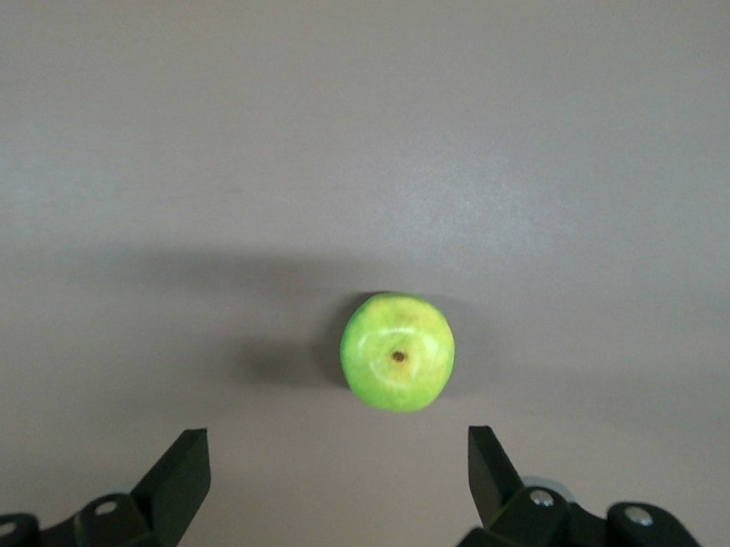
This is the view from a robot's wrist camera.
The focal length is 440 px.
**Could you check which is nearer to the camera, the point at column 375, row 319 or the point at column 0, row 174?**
the point at column 375, row 319

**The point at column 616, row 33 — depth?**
about 12.5 inches

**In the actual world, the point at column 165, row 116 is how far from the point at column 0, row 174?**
about 5.3 inches

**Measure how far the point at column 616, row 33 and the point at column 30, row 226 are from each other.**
about 18.2 inches

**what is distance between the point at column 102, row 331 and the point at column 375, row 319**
about 8.8 inches

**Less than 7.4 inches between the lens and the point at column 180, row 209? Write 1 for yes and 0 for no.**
0

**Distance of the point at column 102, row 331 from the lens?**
about 13.5 inches

